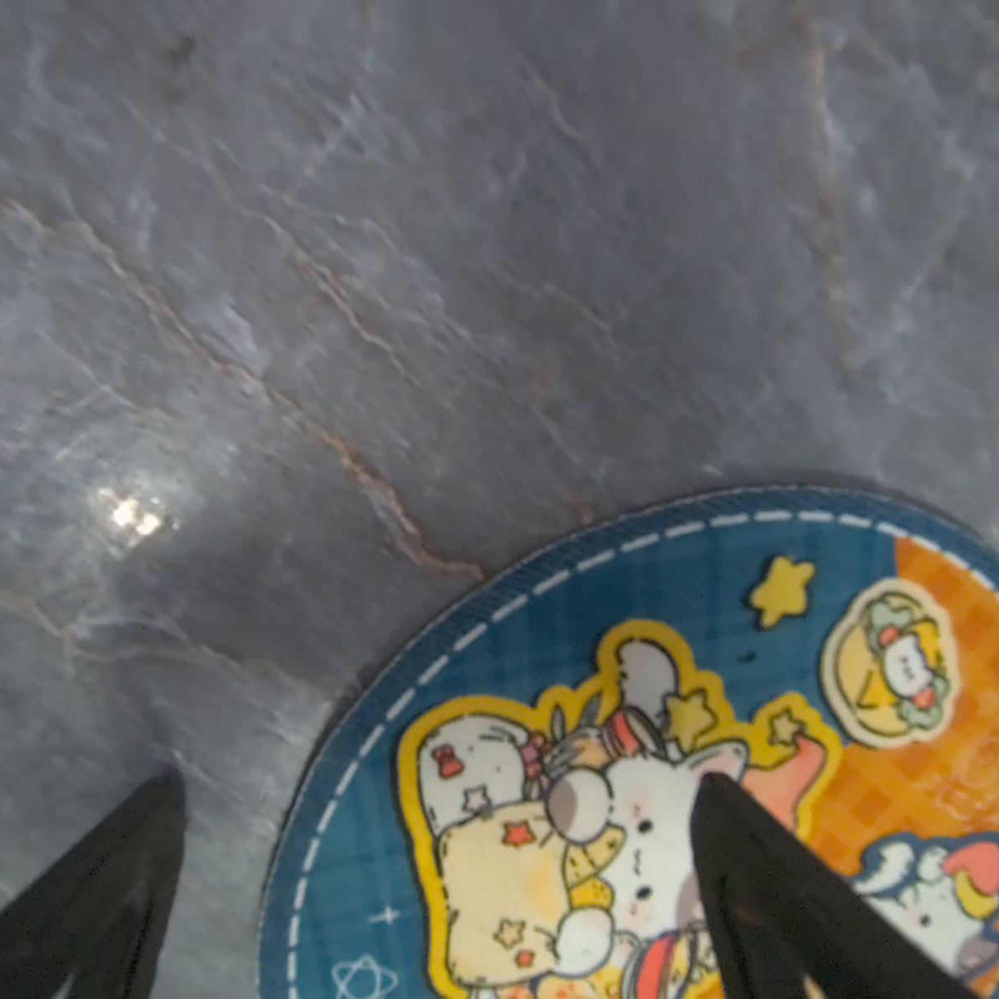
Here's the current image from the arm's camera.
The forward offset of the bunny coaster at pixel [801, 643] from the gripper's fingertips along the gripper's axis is 1.9 centimetres.
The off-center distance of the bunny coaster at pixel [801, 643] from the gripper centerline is 7.2 centimetres to the right.
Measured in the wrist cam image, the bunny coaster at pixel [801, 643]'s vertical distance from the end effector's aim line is 1.7 centimetres up.
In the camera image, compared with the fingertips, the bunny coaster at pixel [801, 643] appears higher.
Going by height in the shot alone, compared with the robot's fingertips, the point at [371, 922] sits lower.
